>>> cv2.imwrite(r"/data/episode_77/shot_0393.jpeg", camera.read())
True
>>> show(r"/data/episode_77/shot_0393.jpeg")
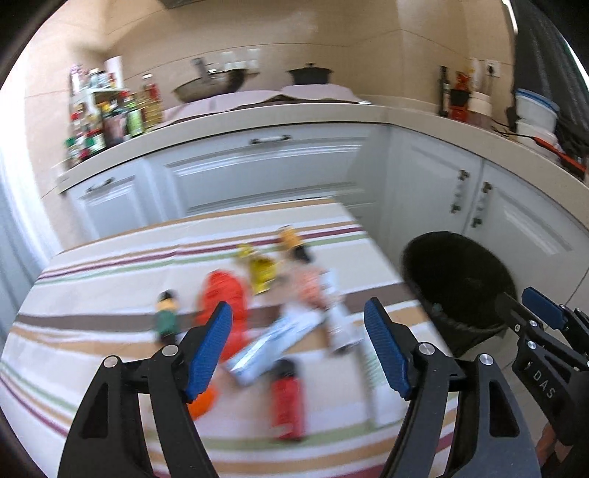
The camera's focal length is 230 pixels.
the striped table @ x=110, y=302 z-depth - 9.1 in
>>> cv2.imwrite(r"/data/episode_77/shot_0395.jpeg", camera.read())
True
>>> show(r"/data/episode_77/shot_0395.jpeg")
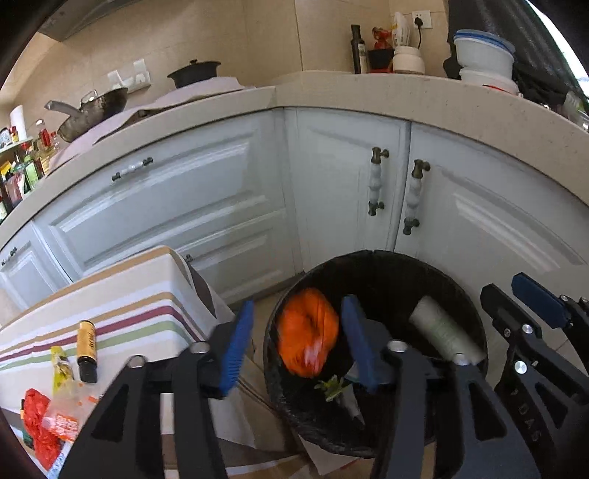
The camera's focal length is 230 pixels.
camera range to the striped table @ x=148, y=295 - 8.0 in
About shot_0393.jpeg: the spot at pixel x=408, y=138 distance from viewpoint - 23.4 in
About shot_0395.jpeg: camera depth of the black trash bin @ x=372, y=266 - 12.7 in
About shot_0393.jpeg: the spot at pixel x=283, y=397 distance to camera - 5.4 in
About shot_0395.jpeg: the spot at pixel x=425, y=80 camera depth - 6.6 in
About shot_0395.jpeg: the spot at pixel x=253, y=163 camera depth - 23.0 in
